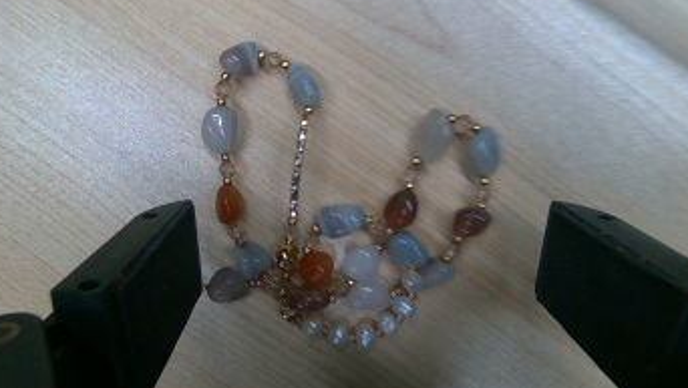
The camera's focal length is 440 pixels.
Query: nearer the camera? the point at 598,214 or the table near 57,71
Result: Pretty sure it's the point at 598,214.
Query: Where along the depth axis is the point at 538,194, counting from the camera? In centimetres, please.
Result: Looks like 10.6 cm.
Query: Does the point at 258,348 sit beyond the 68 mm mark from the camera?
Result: Yes.
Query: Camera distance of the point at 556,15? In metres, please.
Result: It's 0.101 m away.
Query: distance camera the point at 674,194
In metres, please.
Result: I'd say 0.106 m.
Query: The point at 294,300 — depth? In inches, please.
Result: I'd estimate 4.2 in.
